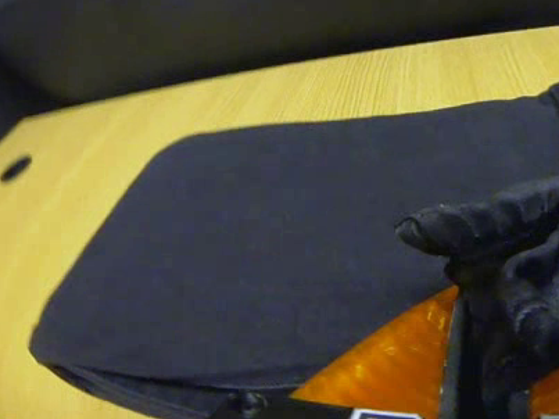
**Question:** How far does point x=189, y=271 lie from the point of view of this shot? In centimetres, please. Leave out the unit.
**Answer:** 23

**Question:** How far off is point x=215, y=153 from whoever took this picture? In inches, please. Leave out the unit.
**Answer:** 12

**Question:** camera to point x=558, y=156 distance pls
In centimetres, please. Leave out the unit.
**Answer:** 19

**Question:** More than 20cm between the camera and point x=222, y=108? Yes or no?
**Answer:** Yes.

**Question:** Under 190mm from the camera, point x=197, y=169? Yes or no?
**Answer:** No.

